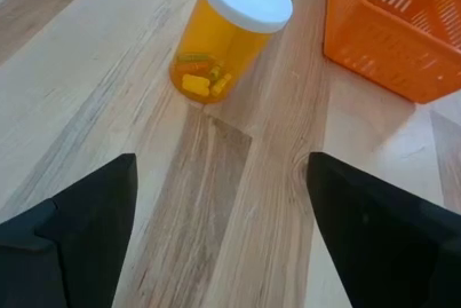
| the orange basket at (x=407, y=37) forward separation from the fingertips along the tool axis | 14 centimeters. |
| the pill bottle at (x=241, y=12) forward separation from the fingertips along the tool axis | 7 centimeters. |
| wrist image vertical delta from the gripper axis to the pill bottle at (x=241, y=12) | Up: 4 centimeters. |
| the orange basket at (x=407, y=37) in-plane fingertip correction | Right: 13 centimeters, then up: 2 centimeters. |
| the pill bottle at (x=241, y=12) lateral displacement relative to the gripper | Right: 1 centimeter. |
